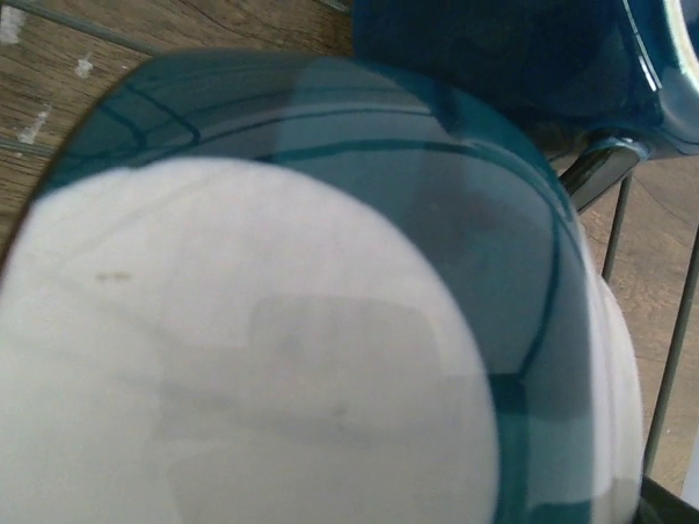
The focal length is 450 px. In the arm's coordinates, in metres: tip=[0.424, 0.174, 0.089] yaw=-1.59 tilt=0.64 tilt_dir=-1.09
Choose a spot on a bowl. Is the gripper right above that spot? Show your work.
Bowl: at (263, 370)
Going straight down, the gripper lands at: (257, 352)
Error right in the picture ≈ -0.031 m
Error up in the picture ≈ 0.028 m (as if seen from straight overhead; perspective puts the point's pixel below the landing spot)
Picture right, in the arm's axes = (cos(yaw), sin(yaw)) = (cos(-1.59), sin(-1.59)) = (-0.019, -1.000)
Picture up, in the arm's axes = (-sin(yaw), cos(yaw)) = (1.000, -0.019)
Move = error right · picture right + error up · picture up = -0.031 · (-0.019, -1.000) + 0.028 · (1.000, -0.019) = (0.029, 0.030) m
New position = tip + move = (0.424, 0.174) + (0.029, 0.030) = (0.453, 0.204) m
Length of the move = √(0.029² + 0.030²) = 0.042 m
Lined up (within 0.02 m)? 0.042 ≥ 0.02, so no
